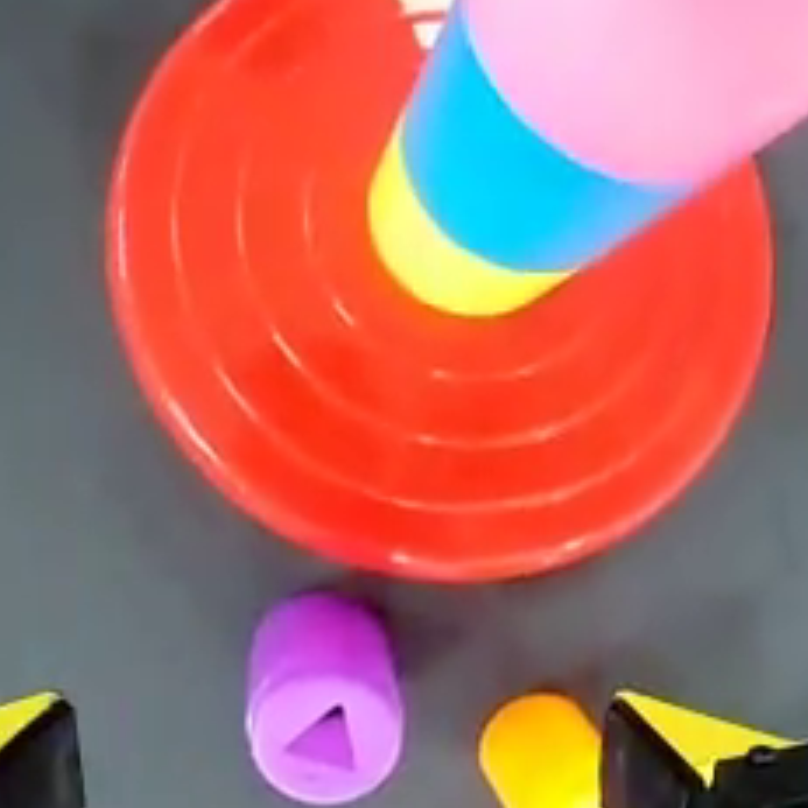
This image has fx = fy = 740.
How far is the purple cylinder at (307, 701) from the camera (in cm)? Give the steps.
True size ≈ 3.1 cm
Opposite edges: (246, 701), (404, 701)
Size in pixels = 404 − 246 = 158 px
Depth = focal length × true size ÷ size in pixels = 740 × 3.1 ÷ 158 = 14.5 cm
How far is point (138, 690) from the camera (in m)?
0.187
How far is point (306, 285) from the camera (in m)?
0.160
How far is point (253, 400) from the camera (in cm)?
16.1
